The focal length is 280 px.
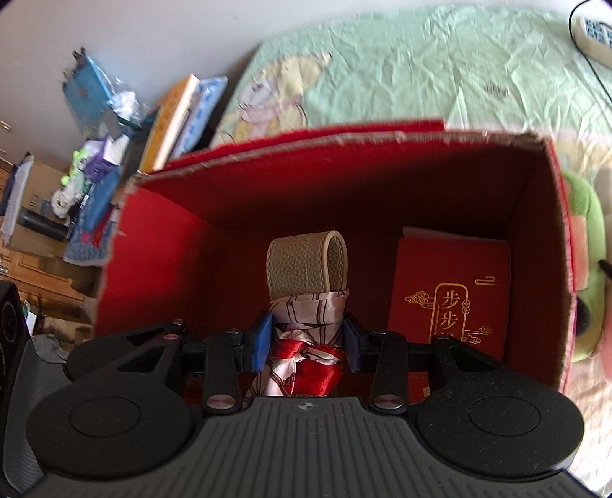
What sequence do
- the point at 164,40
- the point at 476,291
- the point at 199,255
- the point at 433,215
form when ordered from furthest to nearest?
the point at 164,40, the point at 199,255, the point at 433,215, the point at 476,291

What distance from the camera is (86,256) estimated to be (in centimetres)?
52.1

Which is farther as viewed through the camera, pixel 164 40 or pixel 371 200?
pixel 164 40

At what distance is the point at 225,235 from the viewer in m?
0.30

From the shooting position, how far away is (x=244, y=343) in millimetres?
95

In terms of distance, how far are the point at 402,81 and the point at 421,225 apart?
20.2 cm

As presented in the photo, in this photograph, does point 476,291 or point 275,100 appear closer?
point 476,291

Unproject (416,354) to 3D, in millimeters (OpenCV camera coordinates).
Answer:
(35, 35, 84)

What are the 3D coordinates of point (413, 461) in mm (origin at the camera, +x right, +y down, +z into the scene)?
(19, 38, 39)

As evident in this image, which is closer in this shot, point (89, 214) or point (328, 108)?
point (328, 108)

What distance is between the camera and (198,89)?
476mm

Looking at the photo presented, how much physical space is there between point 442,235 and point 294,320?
11.5 cm

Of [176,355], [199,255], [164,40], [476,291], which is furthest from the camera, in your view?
[164,40]

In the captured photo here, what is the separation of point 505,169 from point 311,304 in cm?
11.2

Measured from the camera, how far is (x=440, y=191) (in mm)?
146

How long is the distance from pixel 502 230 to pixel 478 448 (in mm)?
163

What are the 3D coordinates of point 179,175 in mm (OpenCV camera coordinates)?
(-93, -52, 185)

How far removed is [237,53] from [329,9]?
0.736 feet

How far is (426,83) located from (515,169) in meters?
0.22

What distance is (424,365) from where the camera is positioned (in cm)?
8.4

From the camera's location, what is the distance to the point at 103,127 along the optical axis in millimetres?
572

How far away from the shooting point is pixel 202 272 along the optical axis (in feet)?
0.94

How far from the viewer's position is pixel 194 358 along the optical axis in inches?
3.19
